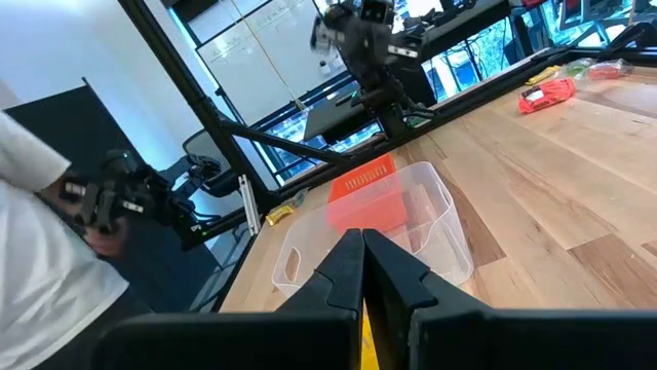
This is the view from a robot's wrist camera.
camera depth of point (233, 110):
3.35 m
camera depth of point (349, 119):
1.05 m
camera depth of point (261, 75):
3.19 m
camera depth of point (316, 102):
3.26 m
camera depth of point (115, 90):
2.76 m
